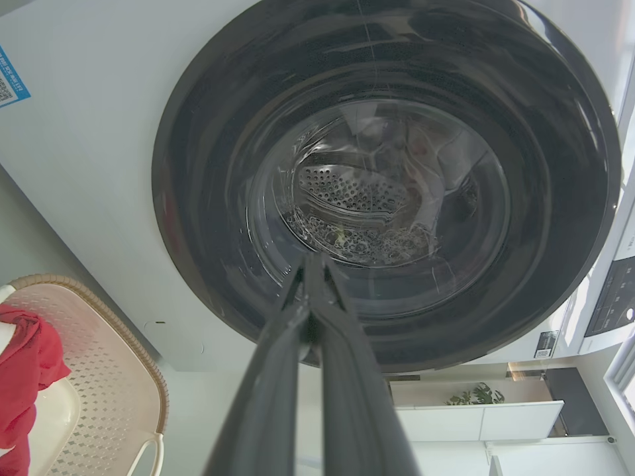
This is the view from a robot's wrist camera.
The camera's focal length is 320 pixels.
- viewer distance to the surface at column 39, row 179 (cm): 39.4
- direct distance the surface at column 39, row 179–the surface at column 408, row 89 (cm): 45.3
- farther from camera (the surface at column 62, row 410 vs the surface at column 408, row 89): surface at column 62, row 410
- measured distance the surface at column 442, row 77 to the surface at column 67, row 172 (cm): 43.2
- the surface at column 280, row 256 or the surface at column 447, row 49 in front: surface at column 447, row 49
